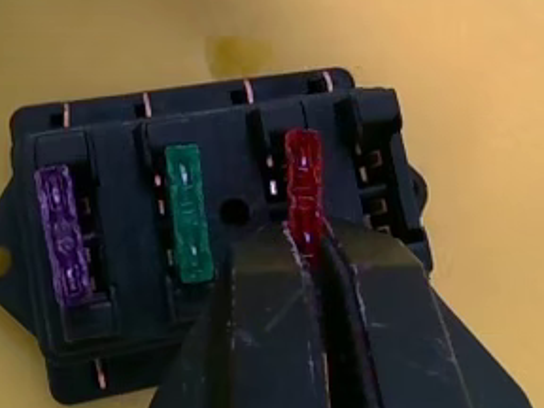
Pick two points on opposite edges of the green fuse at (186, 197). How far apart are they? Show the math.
Physical size ≈ 2.4 cm
Opposite edges: (181, 144), (195, 285)
Size in the image = √((195 − 181)² + (285 − 144)²) = 142 px
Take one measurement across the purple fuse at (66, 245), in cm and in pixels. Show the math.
Physical size ≈ 2.3 cm
Opposite edges: (52, 167), (77, 305)
Size in the image = √((77 − 52)² + (305 − 167)²) = 140 px
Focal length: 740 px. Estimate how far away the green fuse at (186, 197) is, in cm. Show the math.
Distance from the camera = focal length × physical size ÷ size in the image = 740 × 2.4 ÷ 142 = 12.5 cm
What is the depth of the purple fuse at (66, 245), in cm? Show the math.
Distance from the camera = focal length × physical size ÷ size in the image = 740 × 2.3 ÷ 140 = 12.2 cm
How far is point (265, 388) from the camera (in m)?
0.063
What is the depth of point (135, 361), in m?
0.127
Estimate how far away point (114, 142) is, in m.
0.128
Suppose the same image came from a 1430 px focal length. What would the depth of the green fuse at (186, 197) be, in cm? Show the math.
Distance from the camera = focal length × physical size ÷ size in the image = 1430 × 2.4 ÷ 142 = 24.2 cm
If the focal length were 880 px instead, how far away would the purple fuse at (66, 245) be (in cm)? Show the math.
Distance from the camera = focal length × physical size ÷ size in the image = 880 × 2.3 ÷ 140 = 14.5 cm
